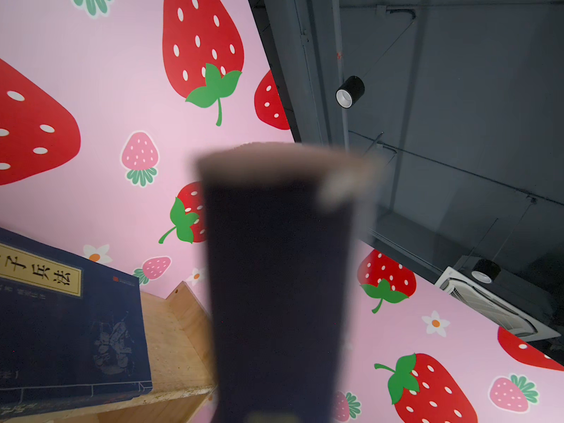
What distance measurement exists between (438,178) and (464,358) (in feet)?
9.788

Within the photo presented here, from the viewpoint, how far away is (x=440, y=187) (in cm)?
320.0

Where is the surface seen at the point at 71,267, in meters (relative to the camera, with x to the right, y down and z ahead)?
(-0.216, 0.053, 0.220)

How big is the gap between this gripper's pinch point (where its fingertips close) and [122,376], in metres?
0.202

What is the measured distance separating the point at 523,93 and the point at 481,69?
0.347 m

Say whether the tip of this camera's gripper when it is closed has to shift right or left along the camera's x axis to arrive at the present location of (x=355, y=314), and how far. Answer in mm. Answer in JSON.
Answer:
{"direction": "right", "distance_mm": 239}

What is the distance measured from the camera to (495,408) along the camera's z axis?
0.582 meters

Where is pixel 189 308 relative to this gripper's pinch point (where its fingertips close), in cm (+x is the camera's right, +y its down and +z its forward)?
(-18.2, 13.1, 36.8)

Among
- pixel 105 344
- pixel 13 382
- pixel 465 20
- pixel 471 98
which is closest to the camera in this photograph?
pixel 13 382

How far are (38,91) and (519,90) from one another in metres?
2.864

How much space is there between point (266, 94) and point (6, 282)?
0.547 metres

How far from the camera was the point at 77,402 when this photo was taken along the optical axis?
6.49 inches

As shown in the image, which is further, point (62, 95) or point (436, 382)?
point (436, 382)

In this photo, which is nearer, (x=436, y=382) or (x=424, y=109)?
(x=436, y=382)

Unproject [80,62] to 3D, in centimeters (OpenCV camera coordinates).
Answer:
(-28.6, -19.7, 31.8)

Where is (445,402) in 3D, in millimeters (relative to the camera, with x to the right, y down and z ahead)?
(405, 447, 608)

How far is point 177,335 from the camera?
0.408 metres

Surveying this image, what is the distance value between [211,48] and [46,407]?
1.675 feet

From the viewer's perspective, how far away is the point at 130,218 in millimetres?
456

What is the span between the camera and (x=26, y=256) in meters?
0.186

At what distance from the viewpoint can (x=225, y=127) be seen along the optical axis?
53.0 centimetres

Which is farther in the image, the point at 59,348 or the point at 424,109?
the point at 424,109

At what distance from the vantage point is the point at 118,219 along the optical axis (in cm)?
44.2

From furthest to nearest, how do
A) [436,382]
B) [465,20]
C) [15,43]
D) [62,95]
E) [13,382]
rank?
[465,20] → [436,382] → [62,95] → [15,43] → [13,382]

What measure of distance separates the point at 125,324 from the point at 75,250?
277 mm

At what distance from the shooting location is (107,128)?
0.371m

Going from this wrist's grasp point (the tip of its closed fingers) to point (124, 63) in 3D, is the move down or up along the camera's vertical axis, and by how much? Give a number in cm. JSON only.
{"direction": "up", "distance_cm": 26.9}
